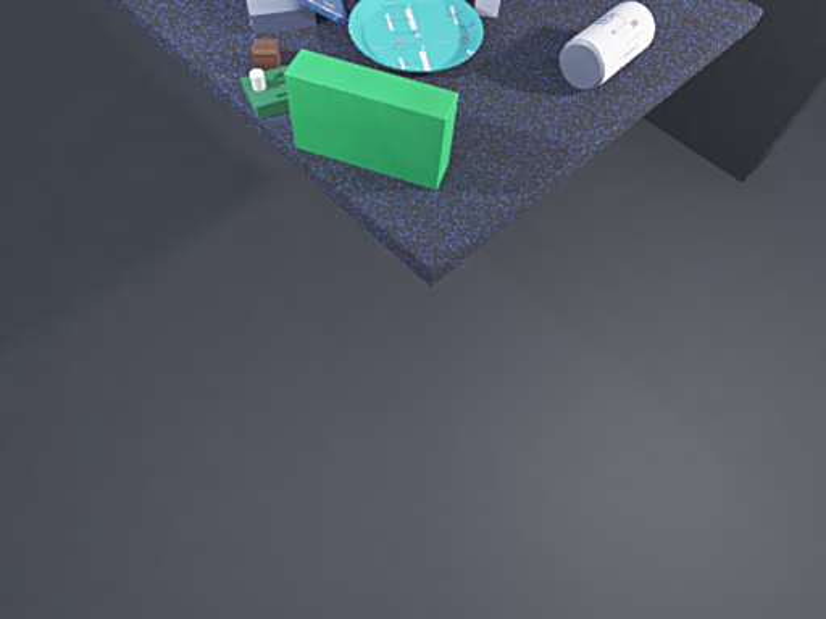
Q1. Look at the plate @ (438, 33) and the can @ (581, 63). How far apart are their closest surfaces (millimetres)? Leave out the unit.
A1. 105

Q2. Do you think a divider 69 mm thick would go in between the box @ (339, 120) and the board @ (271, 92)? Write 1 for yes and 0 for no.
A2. 0

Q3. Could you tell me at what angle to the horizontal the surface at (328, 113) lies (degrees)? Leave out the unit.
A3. 90

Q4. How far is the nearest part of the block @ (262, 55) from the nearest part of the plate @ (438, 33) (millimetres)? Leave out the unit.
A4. 95

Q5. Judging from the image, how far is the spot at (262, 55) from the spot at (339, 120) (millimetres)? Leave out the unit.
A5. 182

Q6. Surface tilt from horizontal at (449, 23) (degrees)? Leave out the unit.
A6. 1

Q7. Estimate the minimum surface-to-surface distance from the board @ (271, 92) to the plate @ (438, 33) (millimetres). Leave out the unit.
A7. 88

